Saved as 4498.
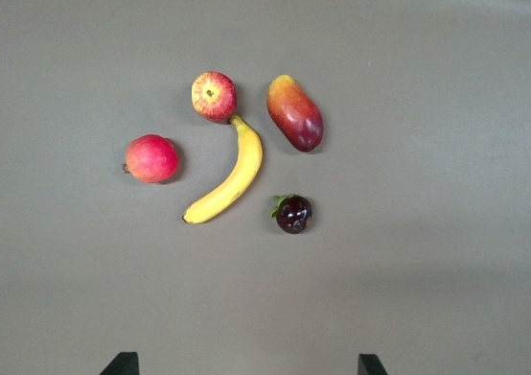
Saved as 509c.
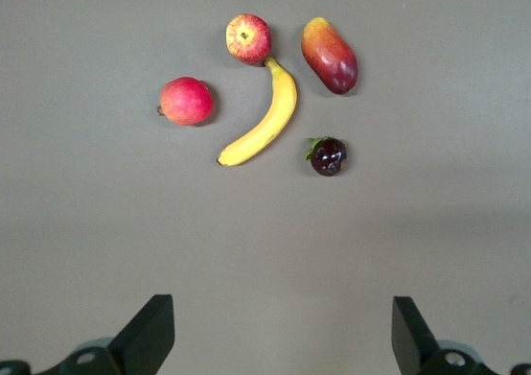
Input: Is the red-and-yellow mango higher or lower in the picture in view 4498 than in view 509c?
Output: lower
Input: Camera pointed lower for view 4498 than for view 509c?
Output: no
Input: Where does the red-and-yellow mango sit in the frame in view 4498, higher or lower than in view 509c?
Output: lower
